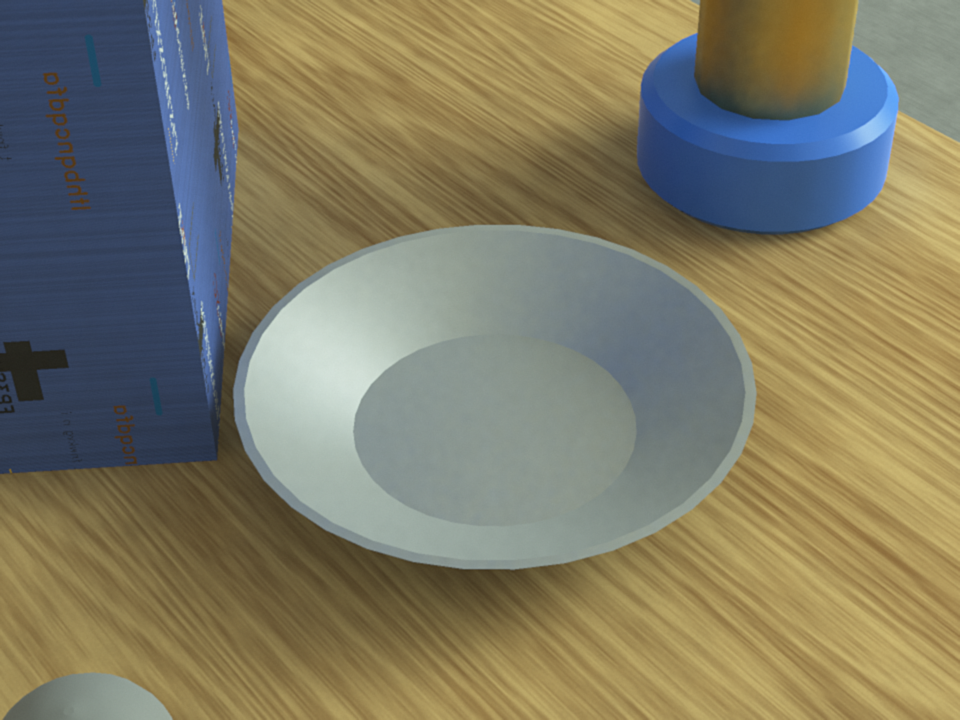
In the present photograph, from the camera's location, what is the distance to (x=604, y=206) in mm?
556

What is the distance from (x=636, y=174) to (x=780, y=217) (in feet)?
0.195

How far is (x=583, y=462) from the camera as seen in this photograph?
45.6 cm

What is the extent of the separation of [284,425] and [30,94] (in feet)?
0.382

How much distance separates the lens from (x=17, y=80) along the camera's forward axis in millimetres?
382

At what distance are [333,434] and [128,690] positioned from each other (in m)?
0.122

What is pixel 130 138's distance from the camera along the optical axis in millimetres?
394

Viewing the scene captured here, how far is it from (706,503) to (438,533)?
7.5 cm

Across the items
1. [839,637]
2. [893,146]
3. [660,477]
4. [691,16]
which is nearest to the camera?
[839,637]

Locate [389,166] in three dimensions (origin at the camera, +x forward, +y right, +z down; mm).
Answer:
(576, -31, -67)

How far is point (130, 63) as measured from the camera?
1.250 ft

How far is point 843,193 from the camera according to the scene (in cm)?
53.4

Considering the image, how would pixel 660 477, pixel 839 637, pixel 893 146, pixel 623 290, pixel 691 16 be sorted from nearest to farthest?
pixel 839 637
pixel 660 477
pixel 623 290
pixel 893 146
pixel 691 16

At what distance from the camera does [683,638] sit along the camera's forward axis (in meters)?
0.413

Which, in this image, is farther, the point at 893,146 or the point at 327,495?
the point at 893,146

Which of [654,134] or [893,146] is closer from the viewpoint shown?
[654,134]

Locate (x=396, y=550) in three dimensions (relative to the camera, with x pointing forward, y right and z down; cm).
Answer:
(40.7, -2.1, 4.7)

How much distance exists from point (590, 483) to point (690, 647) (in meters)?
0.058

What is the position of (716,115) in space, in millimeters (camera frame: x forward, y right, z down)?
(533, 76, -79)

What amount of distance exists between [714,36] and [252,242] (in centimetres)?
16.3

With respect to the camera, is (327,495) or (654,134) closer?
(327,495)

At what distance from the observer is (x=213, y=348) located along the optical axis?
47.1 centimetres

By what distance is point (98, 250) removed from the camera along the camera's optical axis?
0.414 m
